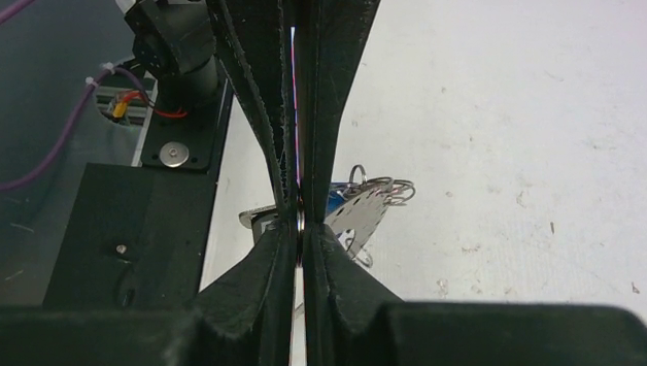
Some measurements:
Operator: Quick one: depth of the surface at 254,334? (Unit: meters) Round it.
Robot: The surface at 254,334 sits about 0.07 m away.
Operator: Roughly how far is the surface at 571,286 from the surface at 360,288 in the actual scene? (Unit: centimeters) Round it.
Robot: They're about 43 cm apart.
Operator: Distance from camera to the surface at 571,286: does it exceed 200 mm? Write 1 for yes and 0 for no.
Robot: 1
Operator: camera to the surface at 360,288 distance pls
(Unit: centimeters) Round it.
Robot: 9 cm from the camera.
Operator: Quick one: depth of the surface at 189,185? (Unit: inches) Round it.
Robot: Somewhere near 18 in.
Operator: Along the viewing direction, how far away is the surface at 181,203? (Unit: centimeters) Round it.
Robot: About 43 cm from the camera.
